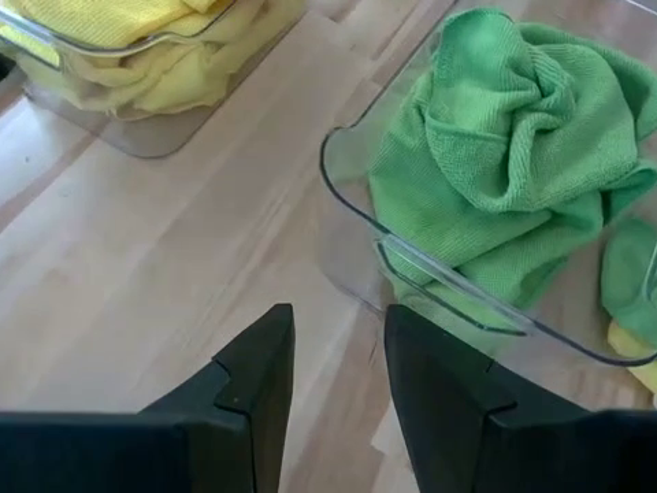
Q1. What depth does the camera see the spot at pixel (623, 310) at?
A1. Around 29.5cm.

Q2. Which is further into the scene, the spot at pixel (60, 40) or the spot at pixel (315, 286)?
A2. The spot at pixel (315, 286).

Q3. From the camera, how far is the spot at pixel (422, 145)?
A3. Around 27.7cm.

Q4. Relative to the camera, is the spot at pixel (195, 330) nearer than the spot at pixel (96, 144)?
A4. Yep.

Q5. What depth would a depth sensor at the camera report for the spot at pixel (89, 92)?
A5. Around 27.1cm.

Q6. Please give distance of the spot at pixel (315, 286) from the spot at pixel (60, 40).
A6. Around 19.7cm.

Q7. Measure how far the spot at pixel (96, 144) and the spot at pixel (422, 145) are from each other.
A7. Around 22.7cm.

